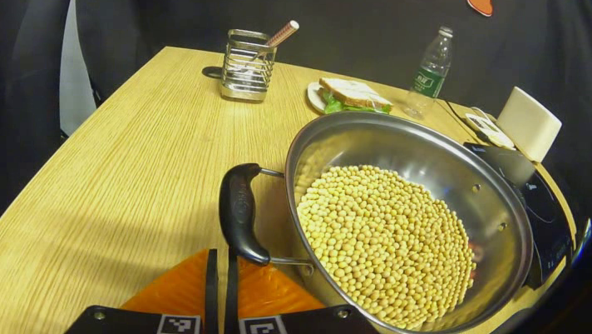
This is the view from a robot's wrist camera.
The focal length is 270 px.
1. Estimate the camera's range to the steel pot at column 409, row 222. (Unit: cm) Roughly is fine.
It's roughly 27 cm from the lens.
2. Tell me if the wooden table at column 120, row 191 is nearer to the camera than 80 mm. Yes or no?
no
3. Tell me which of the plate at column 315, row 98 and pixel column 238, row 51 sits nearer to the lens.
Should be pixel column 238, row 51.
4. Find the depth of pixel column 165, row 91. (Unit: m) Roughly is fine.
It's 0.35 m away.
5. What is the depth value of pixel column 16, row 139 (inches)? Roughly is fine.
Its depth is about 14 in.
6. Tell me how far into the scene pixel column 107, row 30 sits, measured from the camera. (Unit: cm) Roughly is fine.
The camera is 49 cm from pixel column 107, row 30.
